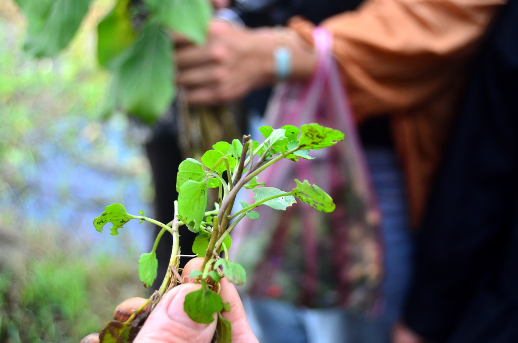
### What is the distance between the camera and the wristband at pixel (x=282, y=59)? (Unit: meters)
About 0.779 meters

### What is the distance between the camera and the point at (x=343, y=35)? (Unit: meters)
About 0.772 meters

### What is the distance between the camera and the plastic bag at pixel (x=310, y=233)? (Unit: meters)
About 0.812 meters

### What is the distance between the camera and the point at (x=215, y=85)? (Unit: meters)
About 0.748 meters

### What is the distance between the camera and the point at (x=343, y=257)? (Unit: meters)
About 0.823 meters

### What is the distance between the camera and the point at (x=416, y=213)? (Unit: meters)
About 0.849 meters

